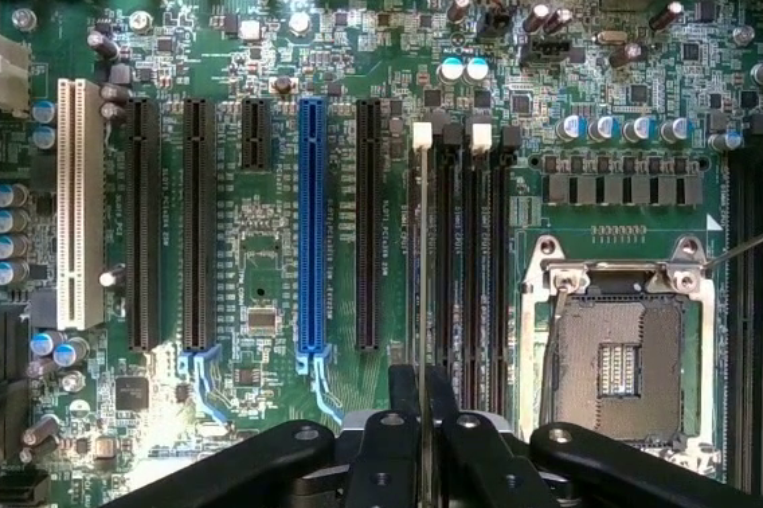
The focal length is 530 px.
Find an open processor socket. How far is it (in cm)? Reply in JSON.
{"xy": [618, 351], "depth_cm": 19.9}
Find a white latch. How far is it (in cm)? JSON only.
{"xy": [422, 136], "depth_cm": 17.9}
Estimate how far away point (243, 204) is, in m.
0.195
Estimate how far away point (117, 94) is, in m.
0.182
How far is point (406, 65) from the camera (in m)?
0.197
